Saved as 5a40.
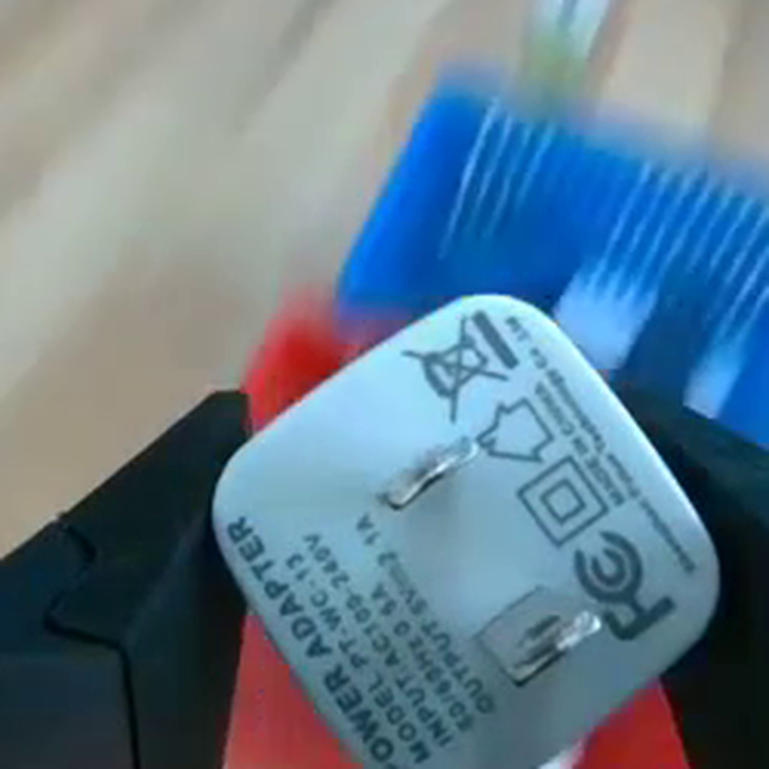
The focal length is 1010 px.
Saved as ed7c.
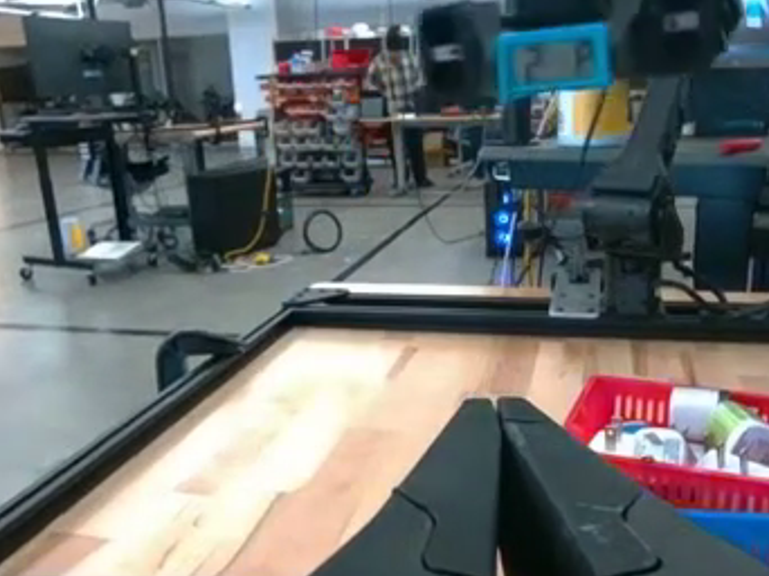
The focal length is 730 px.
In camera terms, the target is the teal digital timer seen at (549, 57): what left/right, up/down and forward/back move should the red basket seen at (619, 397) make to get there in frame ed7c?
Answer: left: 2.3 in / up: 7.9 in / back: 2.9 in
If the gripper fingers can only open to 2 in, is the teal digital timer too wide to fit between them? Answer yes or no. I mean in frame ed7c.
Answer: no
